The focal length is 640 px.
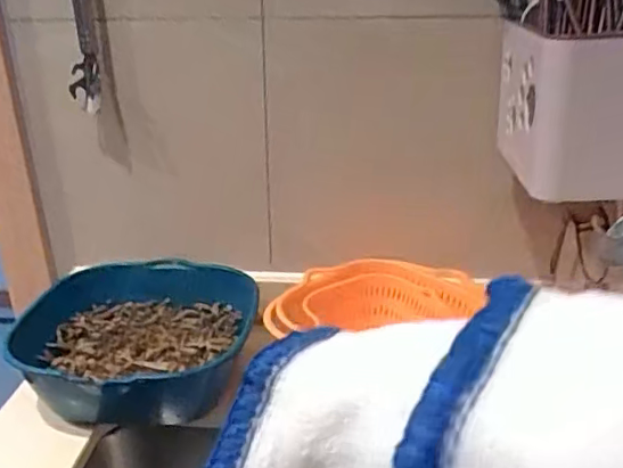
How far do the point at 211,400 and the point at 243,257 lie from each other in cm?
22.4

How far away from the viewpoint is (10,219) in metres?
0.749

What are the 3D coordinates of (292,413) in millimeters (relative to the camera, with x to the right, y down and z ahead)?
(-3, 30, 102)

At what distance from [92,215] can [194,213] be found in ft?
0.389

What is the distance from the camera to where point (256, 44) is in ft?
2.392

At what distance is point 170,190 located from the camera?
0.757 m

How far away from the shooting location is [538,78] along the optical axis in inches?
21.26

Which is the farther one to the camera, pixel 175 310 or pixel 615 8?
pixel 175 310

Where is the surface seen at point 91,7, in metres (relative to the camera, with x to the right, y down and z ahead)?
(-0.219, -0.222, 0.654)

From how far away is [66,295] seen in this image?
0.727 metres

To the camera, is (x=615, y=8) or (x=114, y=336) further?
(x=114, y=336)

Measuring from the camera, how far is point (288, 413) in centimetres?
10.2

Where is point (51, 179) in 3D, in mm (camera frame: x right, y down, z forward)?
(-298, -61, 734)

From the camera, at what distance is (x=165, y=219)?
767 mm

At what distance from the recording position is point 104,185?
0.740 meters

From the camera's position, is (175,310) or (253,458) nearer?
(253,458)

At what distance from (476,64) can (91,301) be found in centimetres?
51.9

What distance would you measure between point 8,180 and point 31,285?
0.435ft

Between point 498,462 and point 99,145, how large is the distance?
0.706 meters

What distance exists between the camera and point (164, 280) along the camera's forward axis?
29.90 inches

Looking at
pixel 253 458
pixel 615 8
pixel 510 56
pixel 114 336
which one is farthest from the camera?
pixel 114 336

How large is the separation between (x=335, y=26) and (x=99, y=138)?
0.928 feet

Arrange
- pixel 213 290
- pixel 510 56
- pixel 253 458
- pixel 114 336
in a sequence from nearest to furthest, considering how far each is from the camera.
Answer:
pixel 253 458, pixel 510 56, pixel 114 336, pixel 213 290
